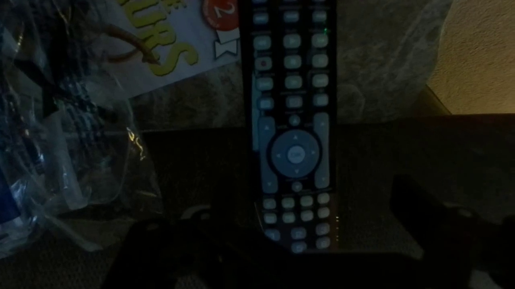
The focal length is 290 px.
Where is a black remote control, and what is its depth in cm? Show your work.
Pixel: (287, 26)
Edge pixels: (247, 126), (335, 125)
Apparent span = sqrt((335 - 247)^2 + (126 - 125)^2) = 88 px
Actual span: about 4.6 cm
Distance = focal length * actual span / apparent span = 290 * 4.6 / 88 = 15.2 cm
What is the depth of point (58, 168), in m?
0.158
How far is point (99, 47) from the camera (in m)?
0.165
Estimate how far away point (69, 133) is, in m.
0.158
